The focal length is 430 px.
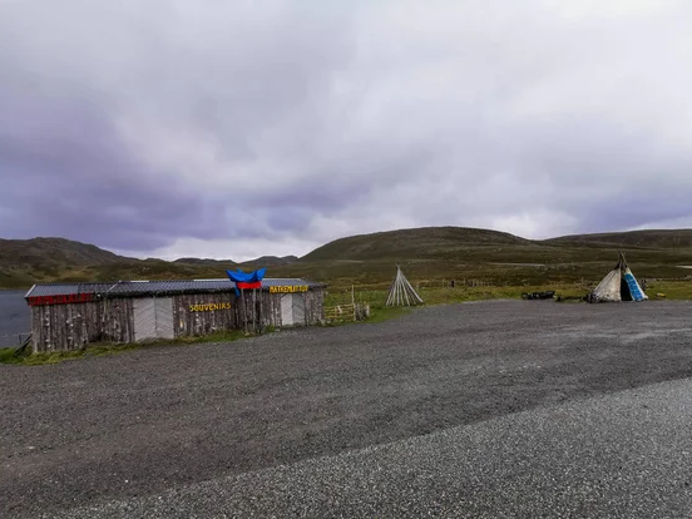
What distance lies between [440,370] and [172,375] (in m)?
9.82

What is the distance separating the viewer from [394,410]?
35.6 feet

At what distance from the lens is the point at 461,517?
20.0 feet

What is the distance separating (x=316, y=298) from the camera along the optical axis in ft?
104

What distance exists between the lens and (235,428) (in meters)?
9.95

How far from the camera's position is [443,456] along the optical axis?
808 centimetres

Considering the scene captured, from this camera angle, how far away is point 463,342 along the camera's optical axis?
2083 centimetres

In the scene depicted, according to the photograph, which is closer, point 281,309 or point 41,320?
point 41,320

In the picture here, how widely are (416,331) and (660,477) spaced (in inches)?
728

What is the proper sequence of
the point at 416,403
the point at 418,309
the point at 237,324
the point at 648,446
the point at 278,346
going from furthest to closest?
the point at 418,309, the point at 237,324, the point at 278,346, the point at 416,403, the point at 648,446

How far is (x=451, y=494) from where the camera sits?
22.1 feet

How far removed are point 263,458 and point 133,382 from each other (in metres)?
8.84

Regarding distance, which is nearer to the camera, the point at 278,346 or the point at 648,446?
the point at 648,446

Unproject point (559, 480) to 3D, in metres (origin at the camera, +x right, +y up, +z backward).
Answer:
(3.52, -3.65, -7.14)

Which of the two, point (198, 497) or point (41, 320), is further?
point (41, 320)

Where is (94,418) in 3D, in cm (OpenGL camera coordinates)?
(-652, -412, -1106)

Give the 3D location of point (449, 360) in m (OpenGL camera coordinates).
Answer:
(4.03, -3.96, -16.86)

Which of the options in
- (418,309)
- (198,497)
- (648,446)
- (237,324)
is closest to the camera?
(198,497)

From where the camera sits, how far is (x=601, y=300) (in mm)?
42122

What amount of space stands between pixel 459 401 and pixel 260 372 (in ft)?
24.7

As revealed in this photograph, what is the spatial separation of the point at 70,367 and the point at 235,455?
14.1m

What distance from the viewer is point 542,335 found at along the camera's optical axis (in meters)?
22.5

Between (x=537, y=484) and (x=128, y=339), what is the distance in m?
23.0
